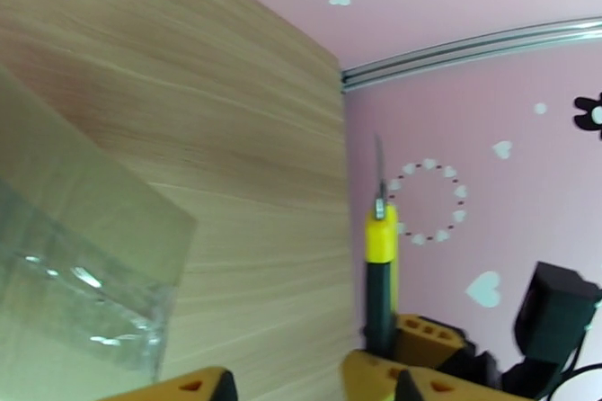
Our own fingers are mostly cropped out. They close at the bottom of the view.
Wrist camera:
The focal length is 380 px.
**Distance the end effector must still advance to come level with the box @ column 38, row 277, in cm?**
~3.8 cm

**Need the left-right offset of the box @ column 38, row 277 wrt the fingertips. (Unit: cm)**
left: 11.9 cm

